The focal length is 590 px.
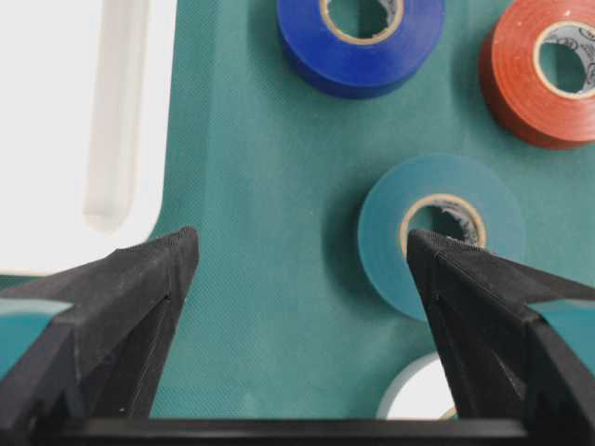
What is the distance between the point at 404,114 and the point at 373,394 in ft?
0.42

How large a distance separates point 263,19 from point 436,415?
192 mm

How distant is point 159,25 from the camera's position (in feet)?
0.75

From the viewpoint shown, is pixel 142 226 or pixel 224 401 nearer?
pixel 142 226

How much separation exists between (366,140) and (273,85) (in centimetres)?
5.0

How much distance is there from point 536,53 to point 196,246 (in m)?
0.19

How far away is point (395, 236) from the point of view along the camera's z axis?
25.1cm

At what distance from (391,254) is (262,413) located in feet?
0.29

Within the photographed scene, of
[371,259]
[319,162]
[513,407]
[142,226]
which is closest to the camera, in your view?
[513,407]

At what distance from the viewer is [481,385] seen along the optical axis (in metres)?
0.13

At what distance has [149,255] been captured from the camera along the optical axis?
0.430ft

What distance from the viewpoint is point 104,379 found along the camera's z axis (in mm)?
127

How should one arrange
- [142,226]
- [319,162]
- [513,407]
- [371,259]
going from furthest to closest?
[319,162] → [371,259] → [142,226] → [513,407]

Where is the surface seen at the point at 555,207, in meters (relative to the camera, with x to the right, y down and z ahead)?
(0.125, -0.005, 0.274)

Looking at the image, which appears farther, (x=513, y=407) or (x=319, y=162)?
(x=319, y=162)

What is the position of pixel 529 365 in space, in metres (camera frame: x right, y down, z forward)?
(0.039, 0.023, 0.094)

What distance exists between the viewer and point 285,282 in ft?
0.86

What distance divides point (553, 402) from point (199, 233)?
0.20 meters

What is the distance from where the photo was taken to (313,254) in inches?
10.42

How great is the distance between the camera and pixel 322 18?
0.26 metres

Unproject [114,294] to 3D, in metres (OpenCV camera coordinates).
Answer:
(-0.031, 0.014, 0.107)

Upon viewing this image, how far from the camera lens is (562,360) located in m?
0.09

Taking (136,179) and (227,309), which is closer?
(136,179)
